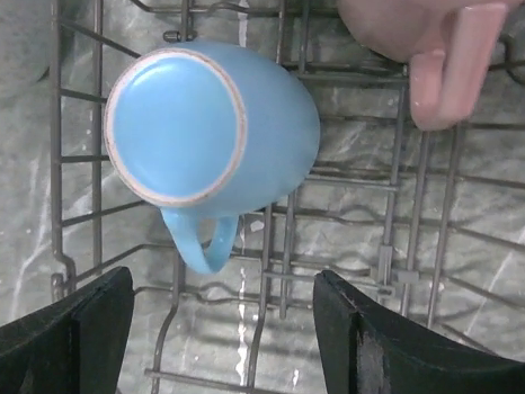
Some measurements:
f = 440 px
An arrow drawn on the photo from the pink mug located at (423, 3) to the blue mug located at (208, 127) points which way horizontally, left or right?

Left

If the pink mug located at (423, 3) were moved to the other side of the blue mug located at (208, 127), which way would it travel in the picture, right or left?

Left

